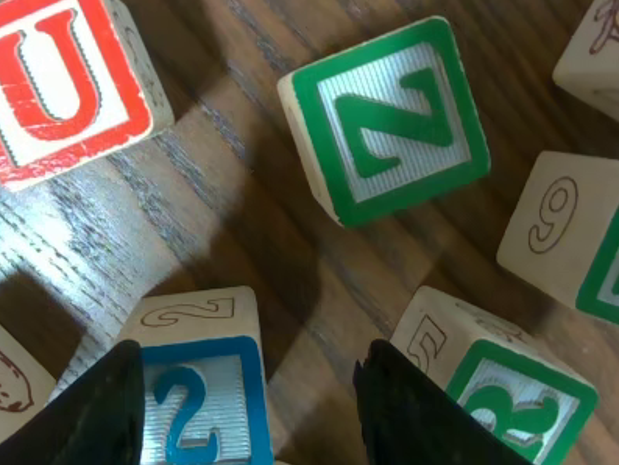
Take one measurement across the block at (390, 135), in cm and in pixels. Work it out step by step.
True size ≈ 3.0 cm
Opposite edges: (358, 47), (415, 204)
Size in the image = sqrt((415 - 358)^2 + (204 - 47)^2) = 167 px
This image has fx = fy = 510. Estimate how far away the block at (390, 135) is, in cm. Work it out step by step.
Distance = focal length * true size / size in the image = 510 * 3.0 / 167 = 9.2 cm
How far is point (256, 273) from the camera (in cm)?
12.4
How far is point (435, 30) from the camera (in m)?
0.087
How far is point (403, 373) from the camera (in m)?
0.075
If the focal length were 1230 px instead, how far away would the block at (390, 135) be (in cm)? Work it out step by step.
Distance = focal length * true size / size in the image = 1230 * 3.0 / 167 = 22.1 cm
